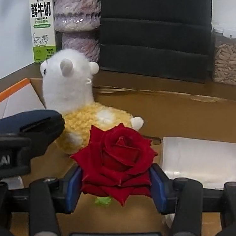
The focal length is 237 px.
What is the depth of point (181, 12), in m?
0.454
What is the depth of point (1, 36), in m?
0.802
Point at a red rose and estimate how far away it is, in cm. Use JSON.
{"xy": [116, 160], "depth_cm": 13.0}
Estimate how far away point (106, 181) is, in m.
0.128
